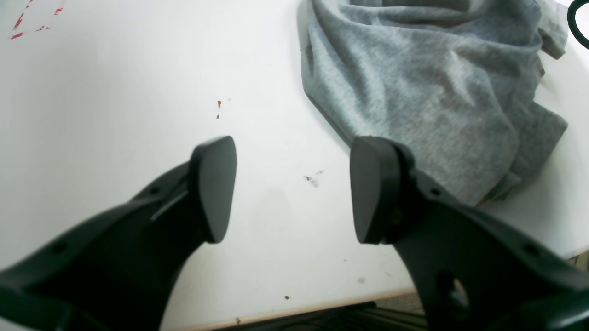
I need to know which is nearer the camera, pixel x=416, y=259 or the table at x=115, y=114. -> pixel x=416, y=259
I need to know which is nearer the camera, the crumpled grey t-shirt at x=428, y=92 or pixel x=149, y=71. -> crumpled grey t-shirt at x=428, y=92
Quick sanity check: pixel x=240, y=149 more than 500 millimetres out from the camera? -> No
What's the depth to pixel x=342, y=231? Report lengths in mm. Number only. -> 192
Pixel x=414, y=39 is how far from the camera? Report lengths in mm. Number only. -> 237
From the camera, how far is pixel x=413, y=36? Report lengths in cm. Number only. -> 23.8
